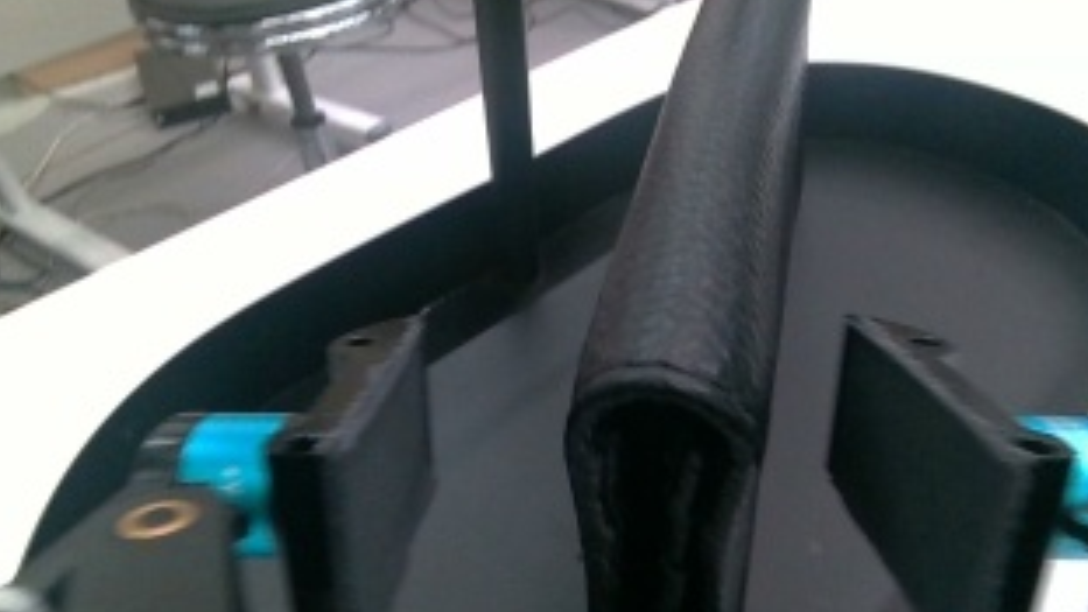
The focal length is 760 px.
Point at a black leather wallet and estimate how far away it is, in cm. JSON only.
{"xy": [690, 299], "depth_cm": 6.6}
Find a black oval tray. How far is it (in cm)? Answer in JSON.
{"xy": [1054, 243], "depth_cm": 22.7}
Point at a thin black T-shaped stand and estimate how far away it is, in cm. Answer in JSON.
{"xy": [502, 68], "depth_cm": 18.4}
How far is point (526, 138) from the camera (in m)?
0.20
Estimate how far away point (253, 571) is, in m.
0.17
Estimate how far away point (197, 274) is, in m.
0.28
